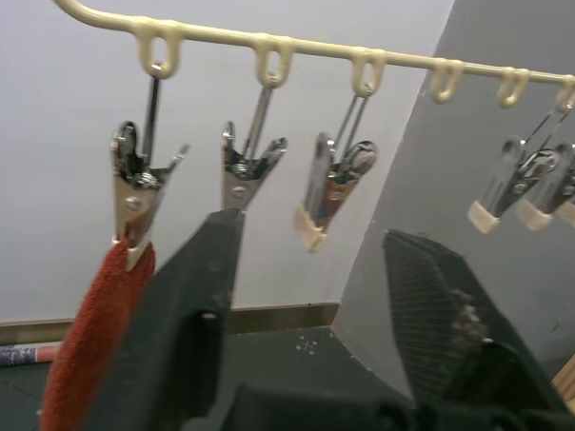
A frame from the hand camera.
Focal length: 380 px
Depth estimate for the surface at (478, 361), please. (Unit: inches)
about 2.5 inches
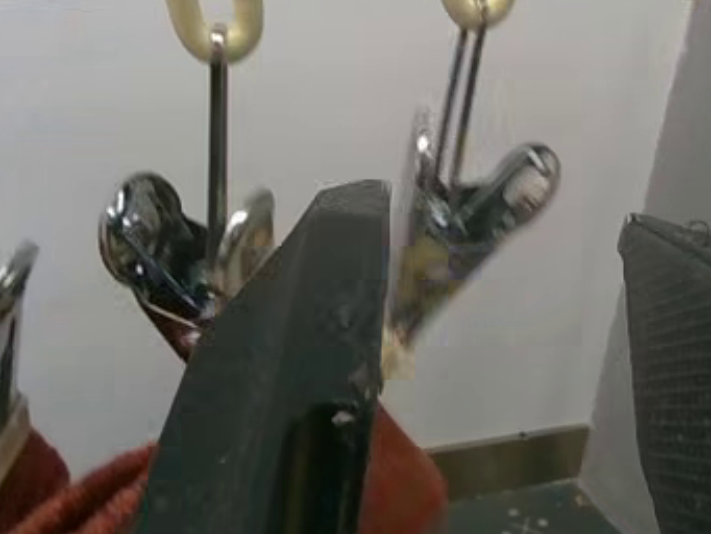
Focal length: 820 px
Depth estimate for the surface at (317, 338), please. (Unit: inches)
about 2.8 inches
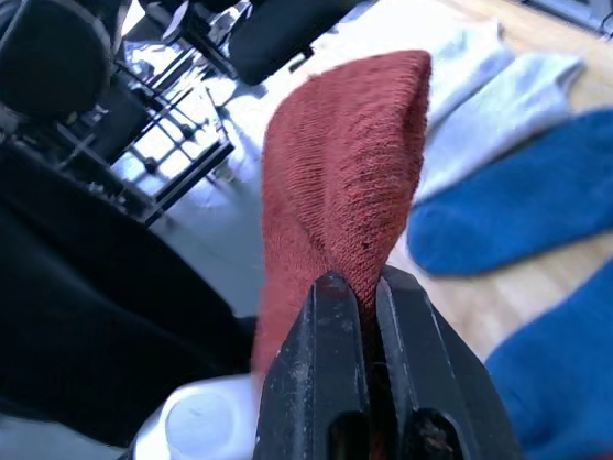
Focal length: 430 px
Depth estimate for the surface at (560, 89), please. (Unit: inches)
about 12.3 inches
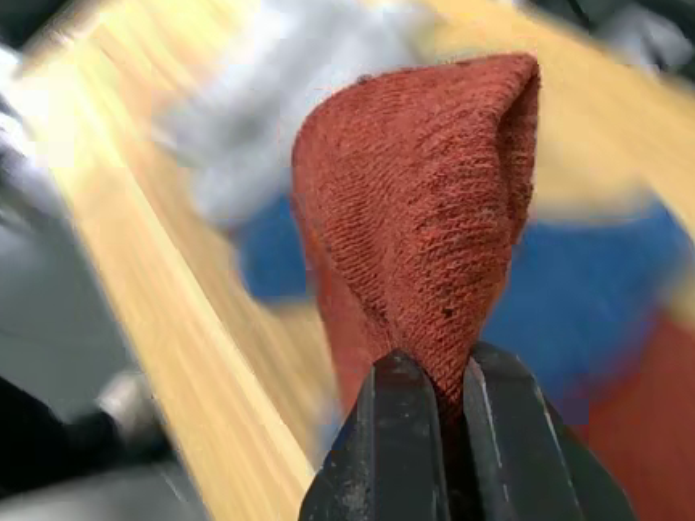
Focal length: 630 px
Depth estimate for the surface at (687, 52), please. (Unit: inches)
about 36.7 inches
